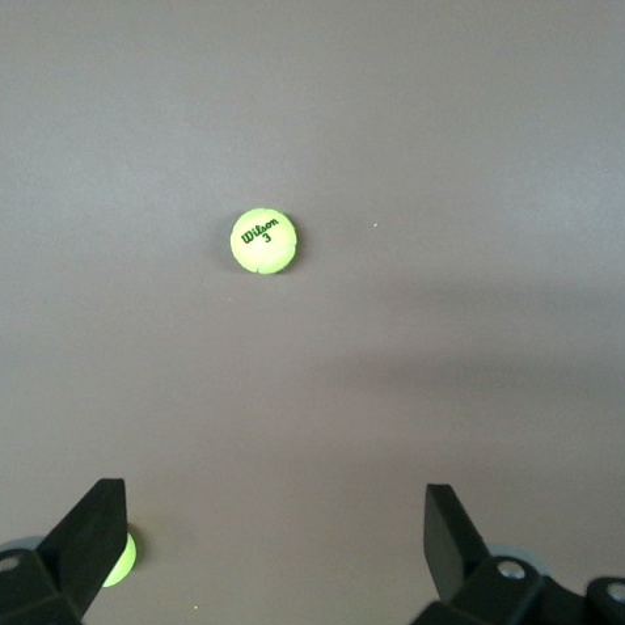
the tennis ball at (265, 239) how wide 6.6 cm
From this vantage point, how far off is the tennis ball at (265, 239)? 50.4 cm
